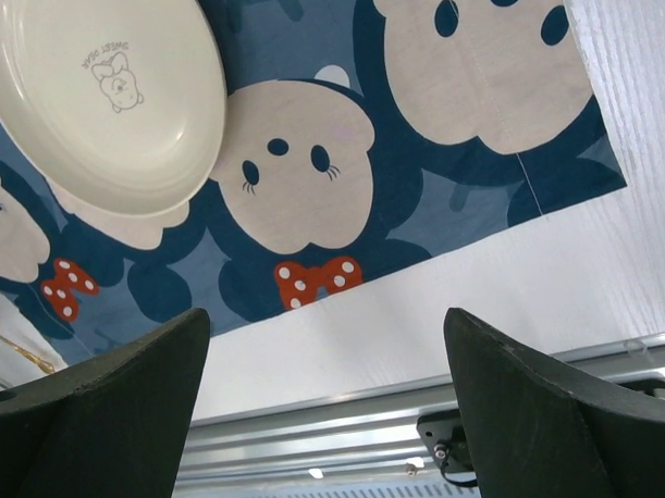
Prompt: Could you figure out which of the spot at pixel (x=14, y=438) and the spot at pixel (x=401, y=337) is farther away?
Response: the spot at pixel (x=401, y=337)

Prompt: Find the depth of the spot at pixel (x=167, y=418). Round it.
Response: 4 in

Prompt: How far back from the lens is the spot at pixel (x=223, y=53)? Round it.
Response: 11 in

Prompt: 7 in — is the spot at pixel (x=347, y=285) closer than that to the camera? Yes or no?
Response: no

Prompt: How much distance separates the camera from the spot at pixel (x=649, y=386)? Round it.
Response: 12 in

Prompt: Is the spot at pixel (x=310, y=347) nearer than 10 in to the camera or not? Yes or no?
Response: no

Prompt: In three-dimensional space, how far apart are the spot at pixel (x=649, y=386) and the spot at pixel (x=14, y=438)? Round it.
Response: 15 in

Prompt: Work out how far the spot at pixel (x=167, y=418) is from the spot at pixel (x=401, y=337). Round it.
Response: 10 in

